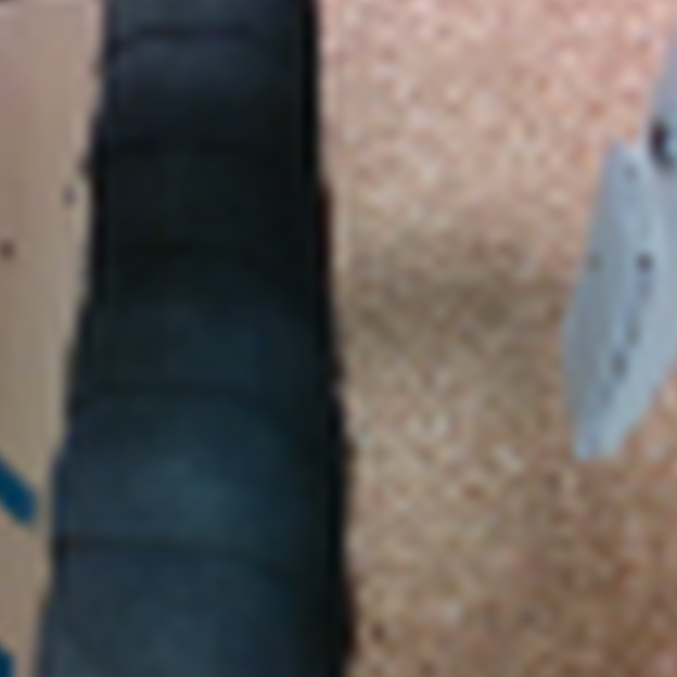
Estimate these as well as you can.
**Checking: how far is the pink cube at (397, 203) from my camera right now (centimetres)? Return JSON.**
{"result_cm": null}

**Any black strip in view? Return JSON.**
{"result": true}

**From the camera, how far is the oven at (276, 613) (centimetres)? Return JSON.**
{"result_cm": null}

